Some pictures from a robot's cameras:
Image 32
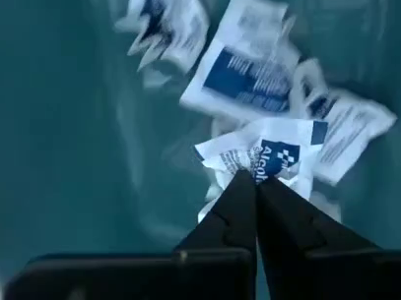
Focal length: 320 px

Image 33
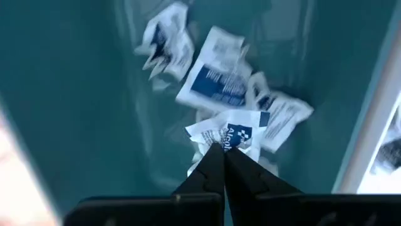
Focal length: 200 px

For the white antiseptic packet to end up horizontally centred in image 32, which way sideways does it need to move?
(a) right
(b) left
(b) left
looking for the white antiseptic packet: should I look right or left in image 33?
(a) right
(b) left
(a) right
